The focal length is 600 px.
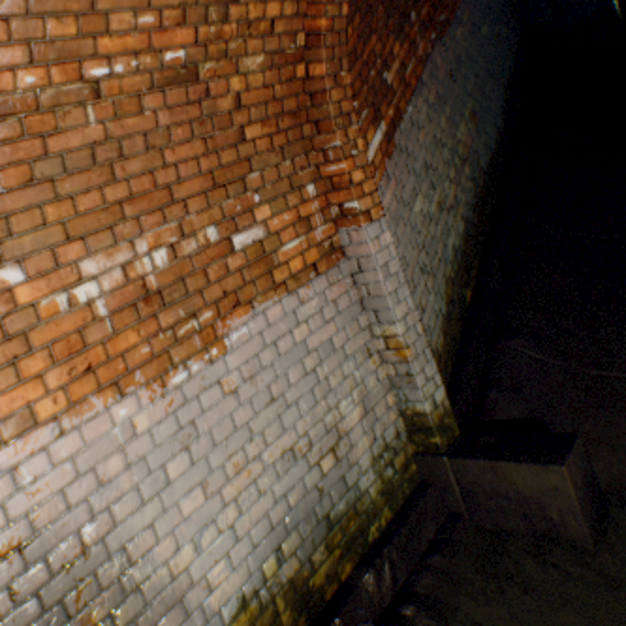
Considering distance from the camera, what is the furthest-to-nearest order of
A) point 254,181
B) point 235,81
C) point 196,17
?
point 254,181 > point 235,81 > point 196,17

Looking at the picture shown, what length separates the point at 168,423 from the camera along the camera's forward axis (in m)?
2.85

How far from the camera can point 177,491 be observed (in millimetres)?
2868

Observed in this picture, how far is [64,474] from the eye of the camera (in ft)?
7.99

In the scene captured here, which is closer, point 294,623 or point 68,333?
point 68,333

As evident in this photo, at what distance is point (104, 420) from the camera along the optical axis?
2.58 meters

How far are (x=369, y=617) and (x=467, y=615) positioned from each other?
21.2 inches

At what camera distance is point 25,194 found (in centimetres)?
225

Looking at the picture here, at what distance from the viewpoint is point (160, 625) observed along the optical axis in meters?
2.75

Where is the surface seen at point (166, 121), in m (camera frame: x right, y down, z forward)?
(-0.72, -0.95, 2.78)

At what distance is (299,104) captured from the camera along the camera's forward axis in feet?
11.9

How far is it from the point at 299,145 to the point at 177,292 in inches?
53.1

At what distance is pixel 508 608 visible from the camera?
382 centimetres

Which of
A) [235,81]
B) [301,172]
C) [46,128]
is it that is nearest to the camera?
[46,128]

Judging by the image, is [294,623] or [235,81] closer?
[235,81]

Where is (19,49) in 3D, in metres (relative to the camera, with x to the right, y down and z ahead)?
(-1.12, -1.01, 2.05)

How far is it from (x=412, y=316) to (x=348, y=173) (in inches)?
41.5

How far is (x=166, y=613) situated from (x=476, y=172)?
4493mm

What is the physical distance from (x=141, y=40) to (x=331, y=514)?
2757 millimetres

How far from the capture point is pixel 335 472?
3.74m

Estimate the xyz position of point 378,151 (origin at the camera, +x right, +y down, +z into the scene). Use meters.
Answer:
(0.47, -1.22, 4.47)

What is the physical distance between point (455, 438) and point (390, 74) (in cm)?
274

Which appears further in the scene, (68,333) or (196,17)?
(196,17)
